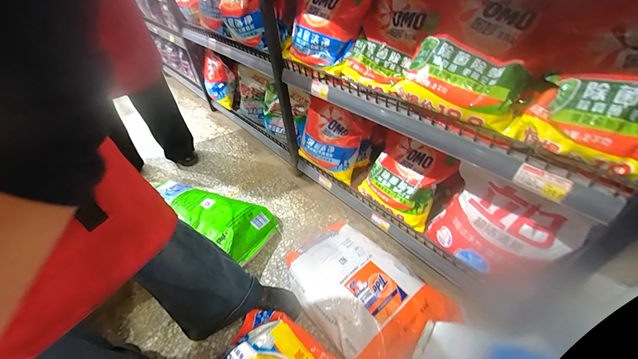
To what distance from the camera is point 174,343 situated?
2.574ft

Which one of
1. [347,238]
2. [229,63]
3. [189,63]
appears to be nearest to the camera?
[347,238]

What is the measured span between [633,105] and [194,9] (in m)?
1.475

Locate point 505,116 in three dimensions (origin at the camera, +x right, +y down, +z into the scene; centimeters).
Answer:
(32.4, -10.9, 47.4)

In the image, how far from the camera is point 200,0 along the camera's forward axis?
1.153 meters

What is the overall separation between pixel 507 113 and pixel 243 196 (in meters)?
1.004

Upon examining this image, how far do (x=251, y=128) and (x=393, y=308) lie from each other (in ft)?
3.698

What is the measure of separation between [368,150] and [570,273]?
674 mm

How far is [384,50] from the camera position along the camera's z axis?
2.197 feet

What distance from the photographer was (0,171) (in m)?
0.254

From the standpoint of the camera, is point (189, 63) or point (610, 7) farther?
point (189, 63)

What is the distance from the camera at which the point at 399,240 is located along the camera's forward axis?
0.902m

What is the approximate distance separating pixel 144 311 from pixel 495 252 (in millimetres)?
1022

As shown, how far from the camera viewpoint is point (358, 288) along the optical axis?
0.724 meters

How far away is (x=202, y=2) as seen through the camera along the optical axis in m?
1.134

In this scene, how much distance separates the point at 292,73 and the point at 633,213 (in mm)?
844

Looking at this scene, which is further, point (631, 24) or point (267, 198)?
point (267, 198)

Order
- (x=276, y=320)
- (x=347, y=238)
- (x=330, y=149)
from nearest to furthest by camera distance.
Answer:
1. (x=276, y=320)
2. (x=347, y=238)
3. (x=330, y=149)

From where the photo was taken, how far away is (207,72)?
61.86 inches

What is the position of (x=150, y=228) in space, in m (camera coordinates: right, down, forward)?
(-0.314, 0.092, 0.509)

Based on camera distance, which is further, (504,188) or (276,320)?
(276,320)

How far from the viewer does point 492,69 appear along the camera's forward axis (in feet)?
1.617

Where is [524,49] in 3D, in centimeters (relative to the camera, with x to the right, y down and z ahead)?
(34.0, -21.5, 45.3)
